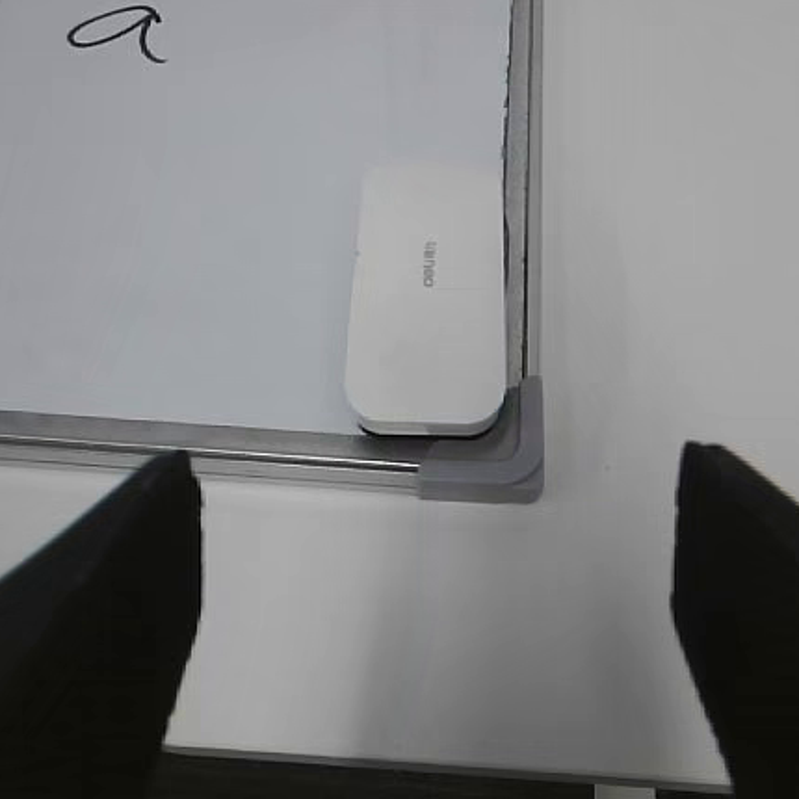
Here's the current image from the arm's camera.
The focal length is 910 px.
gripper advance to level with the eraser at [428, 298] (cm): 23
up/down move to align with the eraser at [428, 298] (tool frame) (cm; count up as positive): -7
